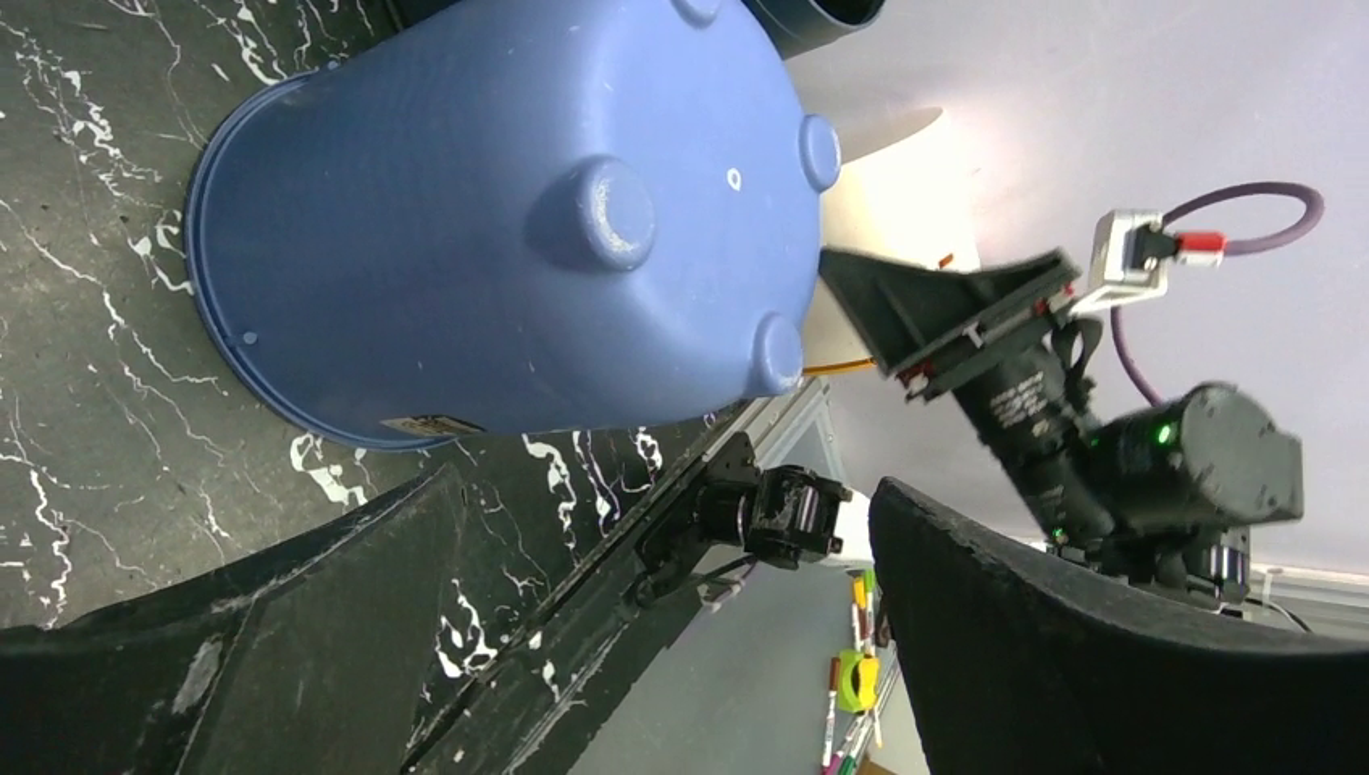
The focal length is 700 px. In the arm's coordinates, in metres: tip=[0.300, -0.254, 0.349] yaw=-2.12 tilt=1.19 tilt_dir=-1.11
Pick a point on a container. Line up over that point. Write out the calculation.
Container: at (501, 210)
Going straight down, the gripper lands at: (151, 444)
Error right in the image ≈ 0.037 m
Error up in the image ≈ 0.086 m
Image right, in the arm's axes = (cos(yaw), sin(yaw)) = (cos(-2.12), sin(-2.12)) = (-0.522, -0.853)
Image up, in the arm's axes = (-sin(yaw), cos(yaw)) = (0.853, -0.522)
Move = error right × image right + error up × image up = 0.037 × (-0.522, -0.853) + 0.086 × (0.853, -0.522) = (0.054, -0.076) m
Target = tip + move = (0.300, -0.254) + (0.054, -0.076) = (0.354, -0.330) m
Length of the move = √(0.054² + (-0.076)²) = 0.093 m
Lined up already (within 0.02 m)? 0.093 ≥ 0.02, so no
